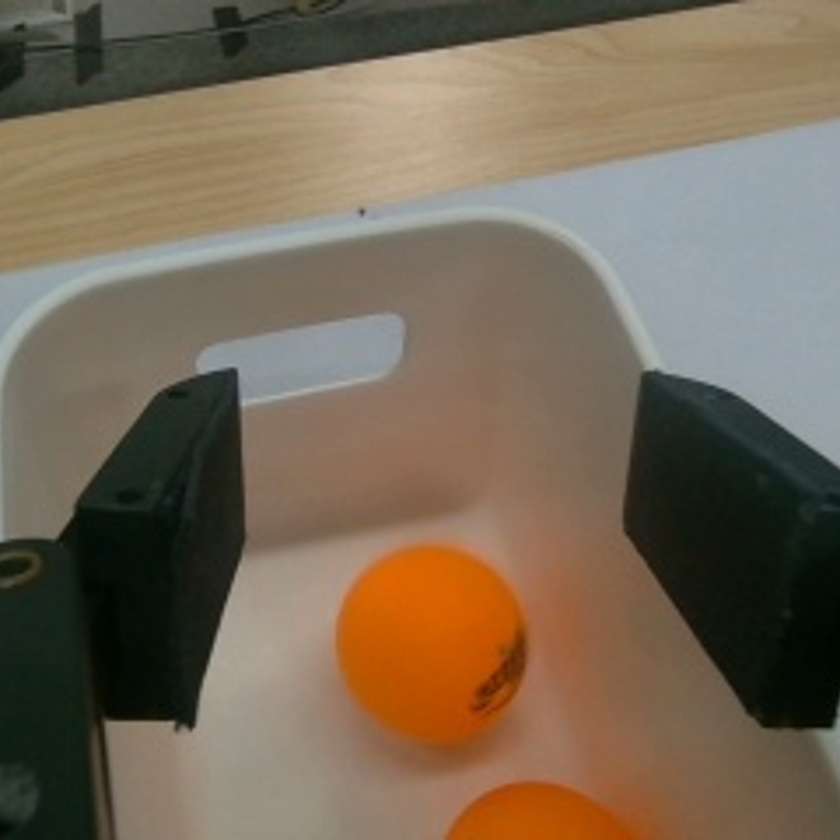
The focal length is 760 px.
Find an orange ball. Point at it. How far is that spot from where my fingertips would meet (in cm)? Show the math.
Where the fingertips would meet: at (428, 433), depth ≈ 11.2 cm
Orange ball: at (428, 628), depth ≈ 15.5 cm
Forward = object depth − fingertip depth = 15.5 − 11.2 = 4.3 cm
Right of the fingertips ≈ 0.4 cm
Down from the fingertips ≈ 4.0 cm
Straight-line distance = √(forward² + right² + down²) = √(4.3² + 0.4² + 4.0²) = 5.9 cm
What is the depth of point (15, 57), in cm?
140.5
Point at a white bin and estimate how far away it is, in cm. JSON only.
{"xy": [460, 446], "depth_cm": 18.0}
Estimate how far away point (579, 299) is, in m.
0.127
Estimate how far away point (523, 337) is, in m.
0.147
